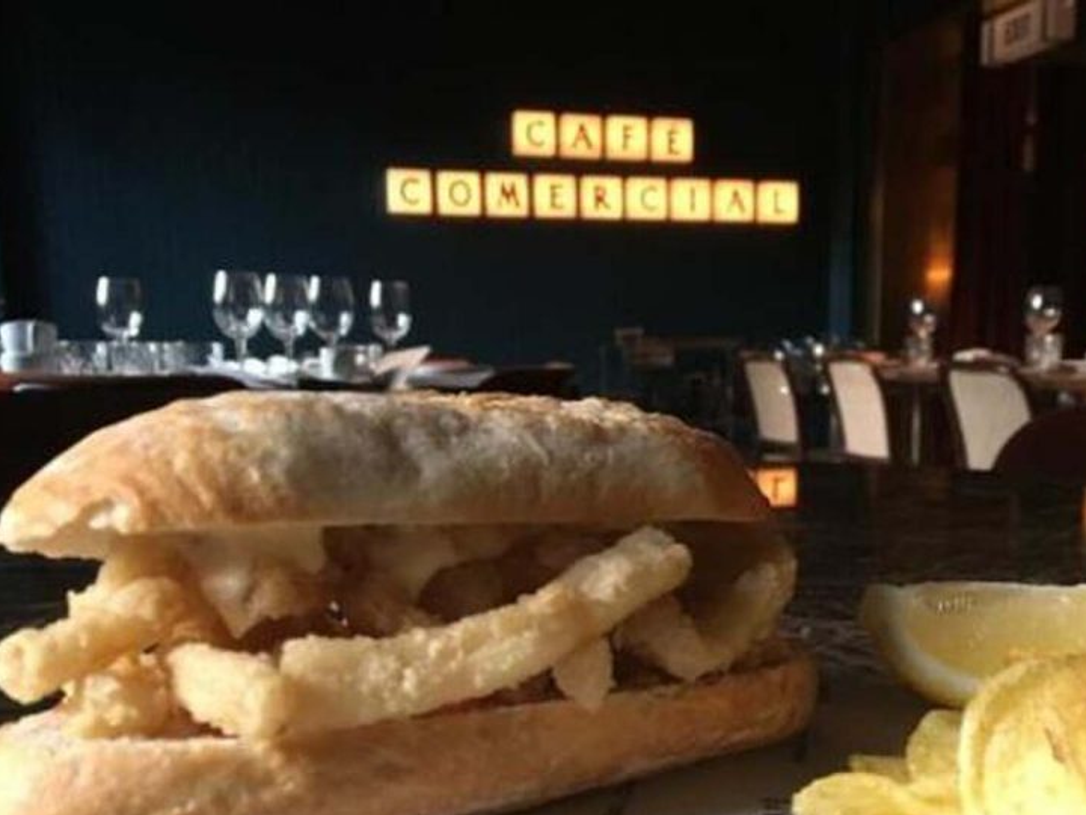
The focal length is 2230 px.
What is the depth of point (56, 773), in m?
0.399
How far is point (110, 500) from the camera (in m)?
0.399
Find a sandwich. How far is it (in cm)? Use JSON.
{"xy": [370, 634], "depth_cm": 42.8}
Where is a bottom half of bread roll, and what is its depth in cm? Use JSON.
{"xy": [326, 782], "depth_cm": 41.0}
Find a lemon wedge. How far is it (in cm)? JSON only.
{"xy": [1053, 624], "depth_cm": 51.0}
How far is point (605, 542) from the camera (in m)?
0.458
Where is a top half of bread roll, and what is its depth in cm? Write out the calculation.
Position in the image: (377, 471)
Endpoints: (12, 497), (736, 459)
Apparent size = sqrt((736 - 12)^2 + (497 - 459)^2) = 725 px
True size ≈ 13.5 cm
Distance = focal length * true size / apparent size = 2230 * 13.5 / 725 = 41.5 cm
